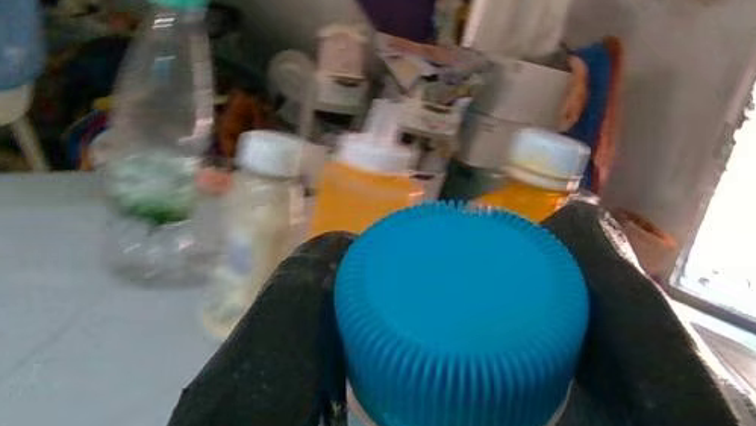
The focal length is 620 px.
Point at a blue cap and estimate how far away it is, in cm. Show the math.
Pixel: (462, 302)
Opposite edges: (340, 328), (585, 328)
Apparent span = 585 − 340 = 245 px
Actual span ≈ 2.7 cm
Depth = focal length × actual span ÷ apparent span = 620 × 2.7 ÷ 245 = 6.8 cm
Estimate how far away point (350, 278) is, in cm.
7.3
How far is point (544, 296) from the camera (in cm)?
6.9
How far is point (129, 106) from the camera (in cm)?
39.7
